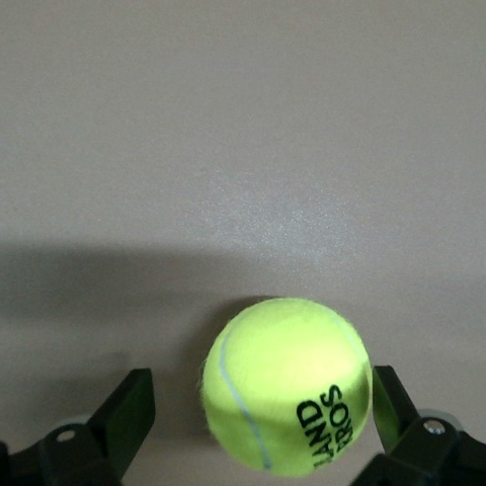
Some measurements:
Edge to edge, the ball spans 0.065 m.
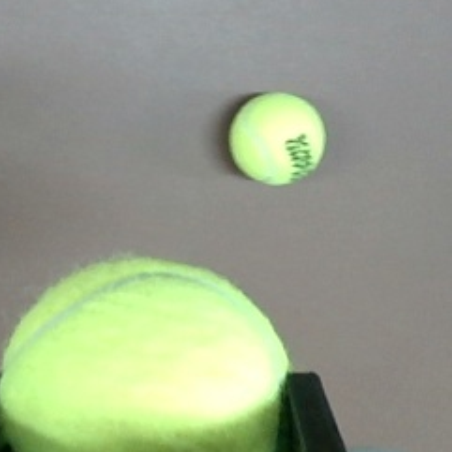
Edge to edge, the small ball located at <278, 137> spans 0.070 m.
